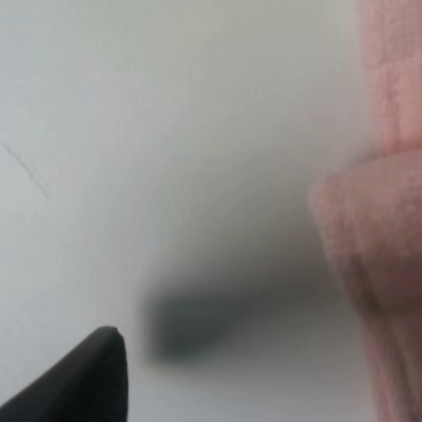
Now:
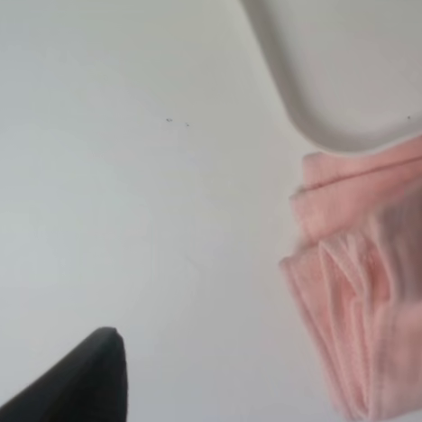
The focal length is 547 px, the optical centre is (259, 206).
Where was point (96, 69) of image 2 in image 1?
out of view
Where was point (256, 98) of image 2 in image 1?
out of view
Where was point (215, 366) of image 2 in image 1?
hidden
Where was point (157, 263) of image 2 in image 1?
out of view
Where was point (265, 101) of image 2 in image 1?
out of view
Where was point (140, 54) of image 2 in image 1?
out of view
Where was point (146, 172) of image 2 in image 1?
out of view
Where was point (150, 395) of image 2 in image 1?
out of view
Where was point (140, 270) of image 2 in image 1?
out of view
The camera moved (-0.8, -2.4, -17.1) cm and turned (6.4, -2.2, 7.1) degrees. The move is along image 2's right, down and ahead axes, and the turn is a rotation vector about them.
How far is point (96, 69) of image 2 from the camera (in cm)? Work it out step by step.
Same point in image 1: out of view, so can't triangulate
Depth by eye: about 26.5 cm
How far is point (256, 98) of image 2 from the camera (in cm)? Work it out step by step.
Same point in image 1: out of view, so can't triangulate
Depth by eye: about 26.2 cm
